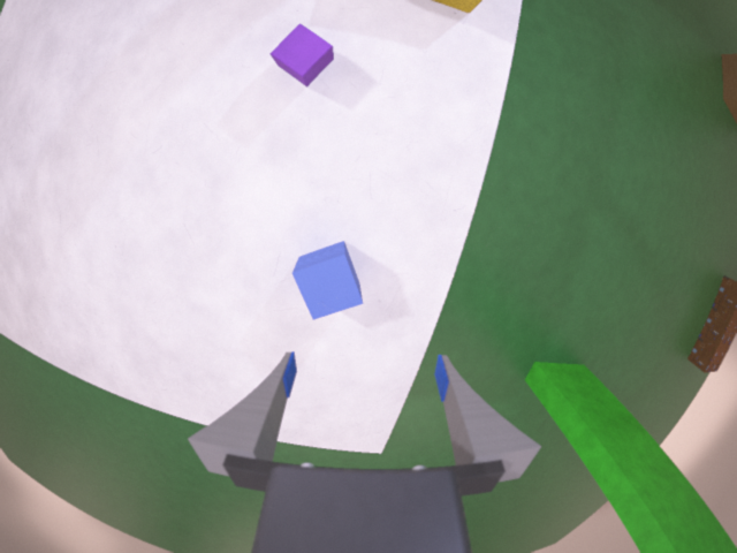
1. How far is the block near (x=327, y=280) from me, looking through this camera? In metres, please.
Looks like 0.239 m.
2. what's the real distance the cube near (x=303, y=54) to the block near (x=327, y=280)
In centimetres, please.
Looks like 17.9 cm.
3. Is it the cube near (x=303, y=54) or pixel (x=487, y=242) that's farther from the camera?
The farther one is pixel (x=487, y=242).
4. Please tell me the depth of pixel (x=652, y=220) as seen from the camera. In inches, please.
Estimated at 40.6 in.
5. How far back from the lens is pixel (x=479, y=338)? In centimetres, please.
Pixel (x=479, y=338) sits about 114.3 cm away.
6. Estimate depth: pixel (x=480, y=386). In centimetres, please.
The camera is 124.5 cm from pixel (x=480, y=386).
